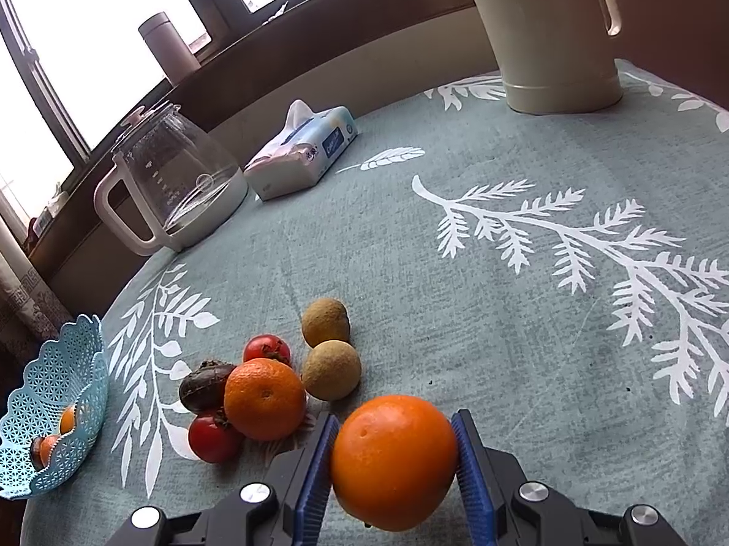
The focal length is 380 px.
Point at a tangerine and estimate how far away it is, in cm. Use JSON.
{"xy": [396, 455], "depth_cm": 9.4}
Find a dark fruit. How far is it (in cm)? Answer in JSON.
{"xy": [201, 389], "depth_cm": 17.3}
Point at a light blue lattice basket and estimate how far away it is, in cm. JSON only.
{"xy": [83, 375], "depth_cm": 31.4}
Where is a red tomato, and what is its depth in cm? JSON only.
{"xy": [215, 441], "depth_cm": 16.7}
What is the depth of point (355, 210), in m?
0.288
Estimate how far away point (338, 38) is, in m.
0.463
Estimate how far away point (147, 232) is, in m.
0.689
